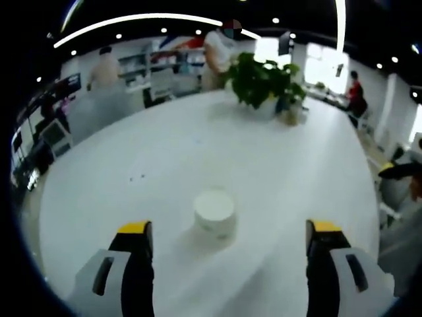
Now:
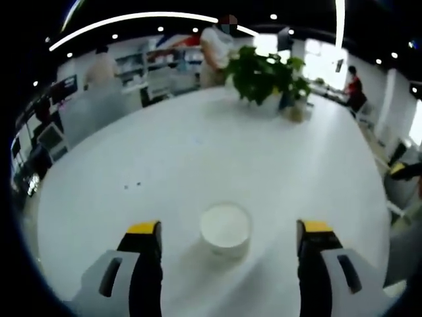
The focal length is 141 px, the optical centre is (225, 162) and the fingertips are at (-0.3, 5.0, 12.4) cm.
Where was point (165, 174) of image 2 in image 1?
[164, 171]
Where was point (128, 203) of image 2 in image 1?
[128, 197]
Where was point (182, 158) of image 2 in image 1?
[182, 156]
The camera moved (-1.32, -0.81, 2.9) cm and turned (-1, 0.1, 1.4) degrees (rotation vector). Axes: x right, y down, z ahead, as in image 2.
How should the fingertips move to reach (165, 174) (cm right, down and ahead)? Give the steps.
Same point in image 1: (164, 171)
Lens distortion: small
Without the rotation = (164, 171) rotated by (1, -0.1, -1.4) degrees = (164, 170)
Disparity in y = 170 - 174 = -4 px, too small to triangulate
Depth by eye ≈ 28.9 cm
Right of the camera ≈ -13.3 cm
Down from the camera ≈ 2.7 cm
Offset = (right, down, depth) - fingertips = (-13.3, 2.7, 28.9) - (-0.3, 5.0, 12.4) = (-13.0, -2.3, 16.5) cm
Is that point where the fingertips would close? no
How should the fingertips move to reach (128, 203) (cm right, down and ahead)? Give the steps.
Same point in image 1: (128, 197)
Lens distortion: too large to triangulate
Depth by eye ≈ 22.3 cm
Right of the camera ≈ -19.5 cm
Down from the camera ≈ 8.1 cm
Offset = (right, down, depth) - fingertips = (-19.5, 8.1, 22.3) - (-0.3, 5.0, 12.4) = (-19.2, 3.1, 9.9) cm
Is that point where the fingertips would close? no
